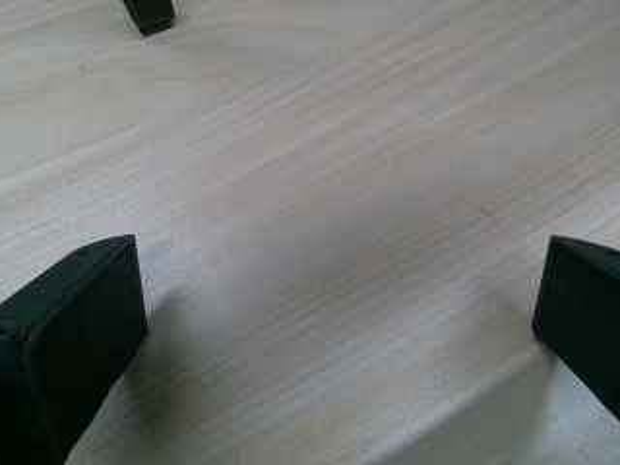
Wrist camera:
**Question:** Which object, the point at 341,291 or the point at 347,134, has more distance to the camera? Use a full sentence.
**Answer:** From the camera's viewpoint, the farther of the point at 341,291 and the point at 347,134 is the point at 347,134.

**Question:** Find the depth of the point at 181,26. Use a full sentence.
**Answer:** From the viewpoint of this photo, the point at 181,26 is 0.143 m away.

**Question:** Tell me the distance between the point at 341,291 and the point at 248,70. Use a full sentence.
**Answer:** The distance from the point at 341,291 to the point at 248,70 is 0.078 m.

